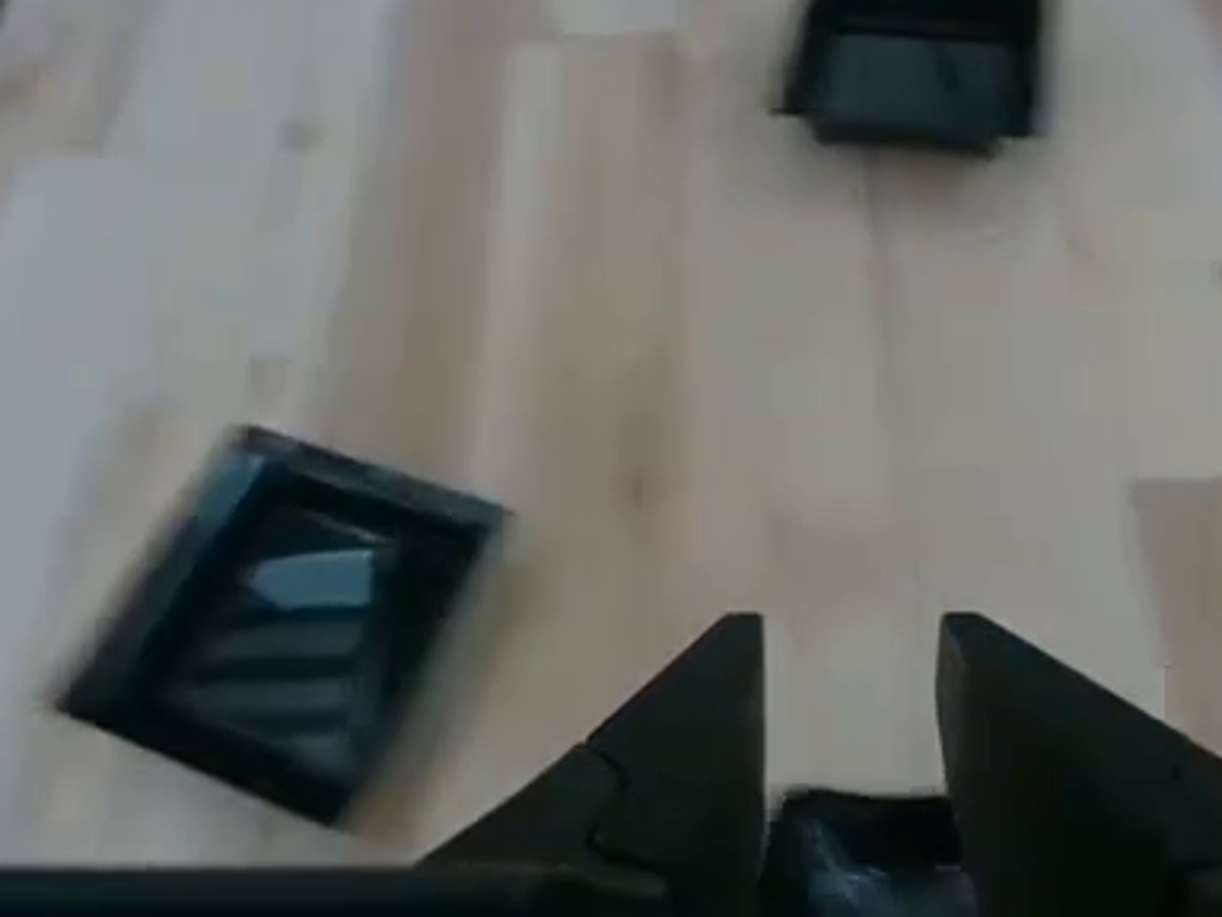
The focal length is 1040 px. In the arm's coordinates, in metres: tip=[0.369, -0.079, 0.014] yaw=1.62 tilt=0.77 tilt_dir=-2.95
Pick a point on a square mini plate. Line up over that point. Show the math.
Square mini plate: pixel (265, 651)
Where the gripper would land: (883, 773)
Offset right in the picture ≈ -0.111 m
Offset up in the picture ≈ 0.021 m
Picture right, in the arm's axes = (cos(yaw), sin(yaw)) = (cos(1.62), sin(1.62)) = (-0.049, 0.999)
Picture up, in the arm's axes = (-sin(yaw), cos(yaw)) = (-0.999, -0.049)
Move = offset right × picture right + offset up × picture up = -0.111 × (-0.049, 0.999) + 0.021 × (-0.999, -0.049) = (-0.016, -0.112) m
Goal = tip + move = (0.369, -0.079) + (-0.016, -0.112) = (0.353, -0.191) m
Distance to move = √((-0.016)² + (-0.112)²) = 0.113 m
Lined up before moving (within 0.02 m)? 0.113 ≥ 0.02, so no
